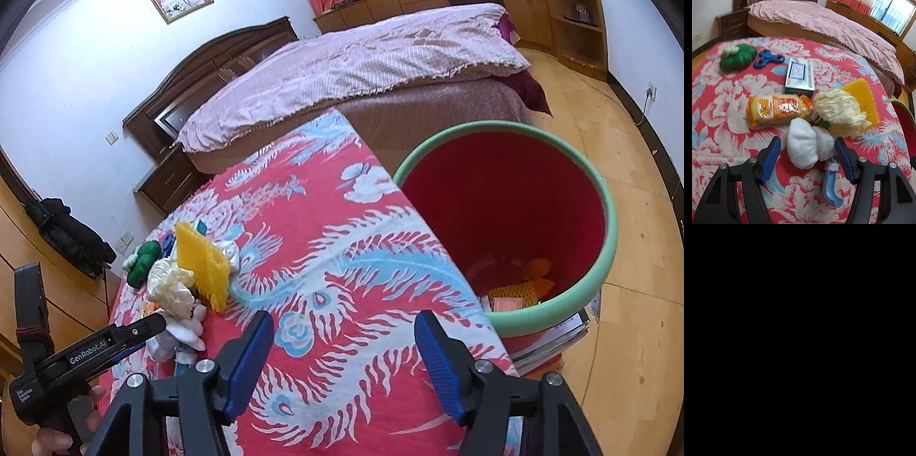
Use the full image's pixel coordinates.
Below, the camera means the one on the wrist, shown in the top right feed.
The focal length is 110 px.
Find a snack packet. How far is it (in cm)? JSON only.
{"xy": [776, 110], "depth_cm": 13.9}
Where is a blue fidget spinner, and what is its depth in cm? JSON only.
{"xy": [768, 59], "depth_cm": 21.1}
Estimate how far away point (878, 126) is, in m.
0.199
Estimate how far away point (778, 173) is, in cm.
11.9
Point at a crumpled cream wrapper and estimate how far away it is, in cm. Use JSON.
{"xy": [839, 108], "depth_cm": 11.2}
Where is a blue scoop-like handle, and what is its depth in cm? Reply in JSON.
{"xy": [830, 188], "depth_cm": 11.2}
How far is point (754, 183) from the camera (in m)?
0.051
